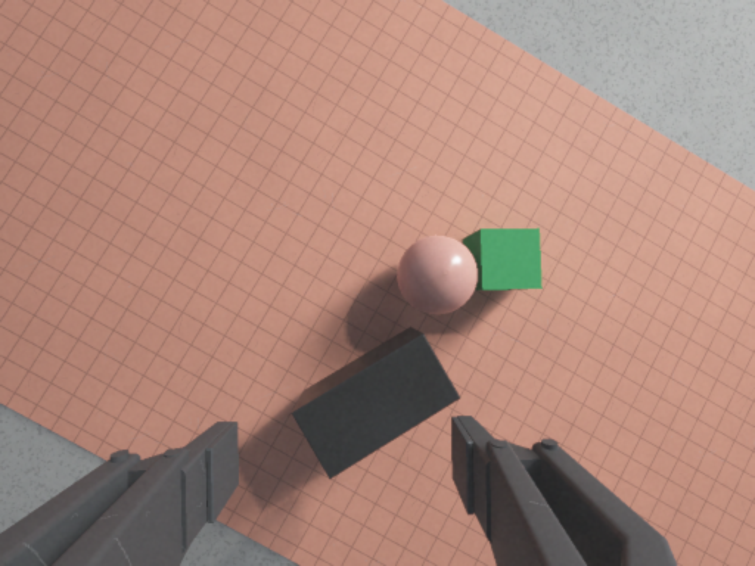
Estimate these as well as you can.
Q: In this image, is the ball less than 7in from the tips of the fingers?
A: yes
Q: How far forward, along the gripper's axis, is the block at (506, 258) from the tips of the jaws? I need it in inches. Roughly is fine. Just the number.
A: 2
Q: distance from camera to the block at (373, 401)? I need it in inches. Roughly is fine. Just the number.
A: 7
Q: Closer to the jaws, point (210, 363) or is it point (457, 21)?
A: point (210, 363)
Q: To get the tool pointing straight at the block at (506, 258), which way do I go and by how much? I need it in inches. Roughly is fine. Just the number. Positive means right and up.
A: [+3, +3]
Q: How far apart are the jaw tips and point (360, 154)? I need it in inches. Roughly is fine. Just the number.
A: 6
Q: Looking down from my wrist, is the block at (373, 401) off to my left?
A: no
